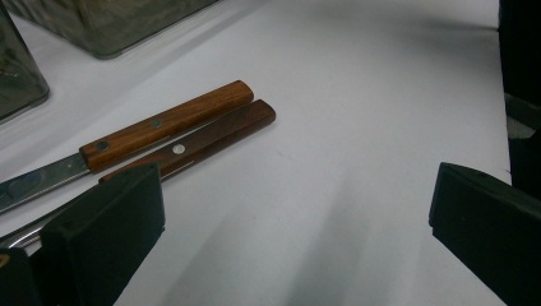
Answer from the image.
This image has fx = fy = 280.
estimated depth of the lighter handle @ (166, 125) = 15 centimetres
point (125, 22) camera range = 18 centimetres
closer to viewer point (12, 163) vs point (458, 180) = point (458, 180)
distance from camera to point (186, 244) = 12 centimetres
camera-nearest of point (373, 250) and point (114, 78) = point (373, 250)
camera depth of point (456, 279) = 13 centimetres
